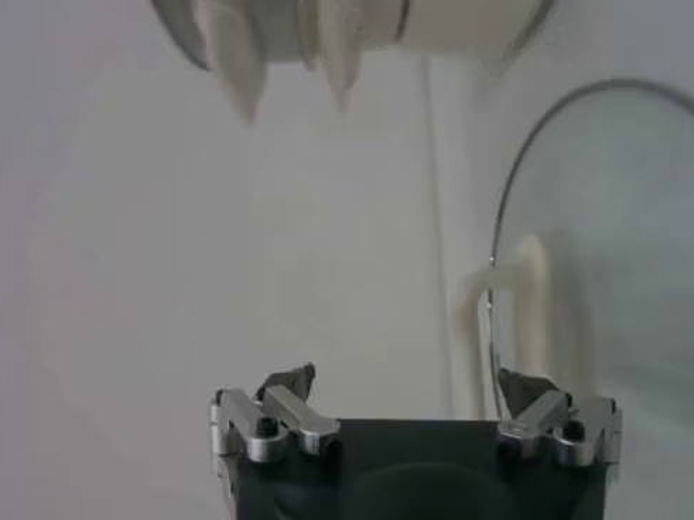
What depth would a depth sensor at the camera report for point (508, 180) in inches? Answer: 13.8 inches
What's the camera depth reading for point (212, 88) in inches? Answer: 24.8 inches
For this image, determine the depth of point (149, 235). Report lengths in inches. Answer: 23.8 inches
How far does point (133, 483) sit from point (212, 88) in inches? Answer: 19.6 inches
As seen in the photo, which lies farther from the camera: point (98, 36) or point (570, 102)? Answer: point (98, 36)
